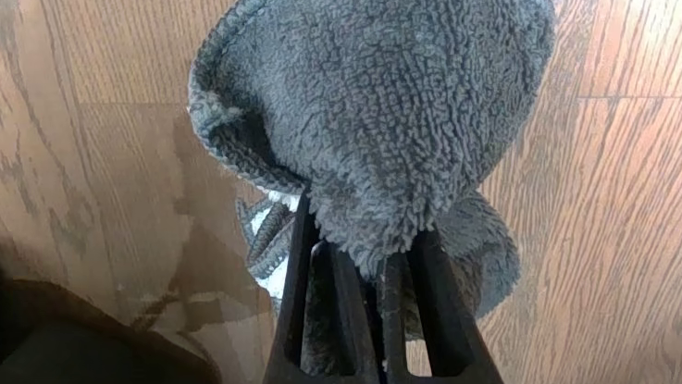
- the depth at the point at x=228, y=307?
Options: 42.5 in | 21.1 in
- 21.1 in
- In the actual world, the point at x=228, y=307 is how far from the point at x=654, y=276?
Options: 22.6 in | 15.1 in
- 15.1 in
- What's the depth of the point at x=654, y=276 in this frame?
Options: 5.6 in | 13.7 in | 8.8 in | 21.3 in
- 21.3 in
